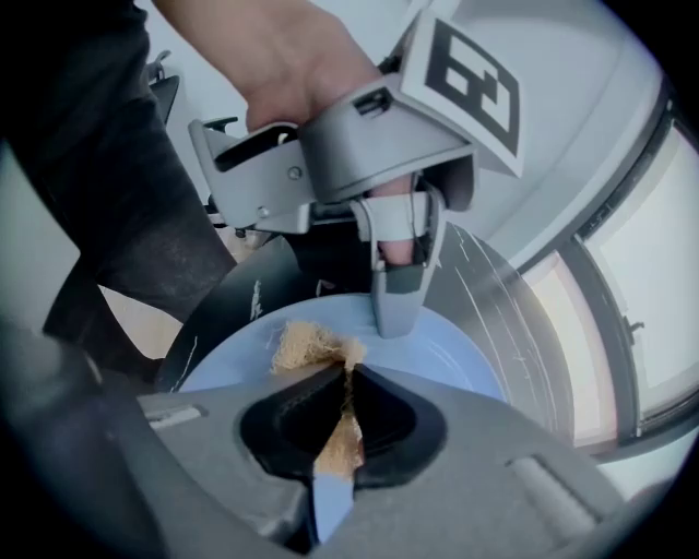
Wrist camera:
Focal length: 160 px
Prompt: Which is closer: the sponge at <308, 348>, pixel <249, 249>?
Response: That's the sponge at <308, 348>.

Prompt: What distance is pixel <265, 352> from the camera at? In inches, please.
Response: I'd say 3.7 inches.

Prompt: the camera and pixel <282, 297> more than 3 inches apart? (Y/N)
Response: Y

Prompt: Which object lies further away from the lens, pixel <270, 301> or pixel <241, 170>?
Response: I'd go with pixel <270, 301>.

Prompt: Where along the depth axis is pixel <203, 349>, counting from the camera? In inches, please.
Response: About 3.7 inches.

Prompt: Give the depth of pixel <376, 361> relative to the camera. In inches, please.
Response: Depth: 4.8 inches.

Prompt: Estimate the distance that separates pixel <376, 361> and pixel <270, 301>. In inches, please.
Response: The distance is about 4.0 inches.

